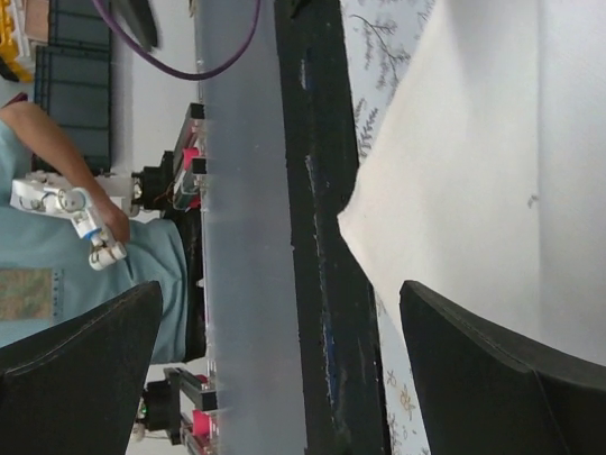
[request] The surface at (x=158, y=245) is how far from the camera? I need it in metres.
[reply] Close to 1.031 metres.
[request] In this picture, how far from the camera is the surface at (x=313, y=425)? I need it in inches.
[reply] Approximately 14.7 inches.
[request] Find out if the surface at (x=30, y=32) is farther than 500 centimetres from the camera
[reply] no
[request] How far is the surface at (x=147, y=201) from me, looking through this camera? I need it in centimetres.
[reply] Approximately 105.6 centimetres.
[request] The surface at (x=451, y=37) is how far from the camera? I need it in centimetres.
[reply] Estimated at 22.1 centimetres.
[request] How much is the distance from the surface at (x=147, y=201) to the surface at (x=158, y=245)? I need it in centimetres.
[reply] I'd say 11.4 centimetres.
